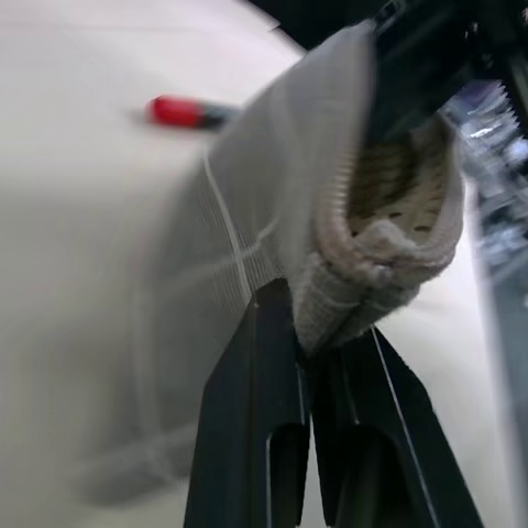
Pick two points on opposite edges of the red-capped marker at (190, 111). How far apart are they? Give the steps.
True size ≈ 1.9 cm
Endpoints: (189, 128), (192, 99)
Apparent size = √((192 - 189)² + (128 - 99)²) = 29 px
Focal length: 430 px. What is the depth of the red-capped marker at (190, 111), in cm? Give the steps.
Distance = focal length · true size / apparent size = 430 · 1.9 / 29 = 28.2 cm
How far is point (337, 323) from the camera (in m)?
0.063
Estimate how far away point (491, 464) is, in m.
0.232
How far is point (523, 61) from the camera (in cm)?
13.4
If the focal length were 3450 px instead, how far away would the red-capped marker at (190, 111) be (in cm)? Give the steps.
Distance = focal length · true size / apparent size = 3450 · 1.9 / 29 = 226.0 cm
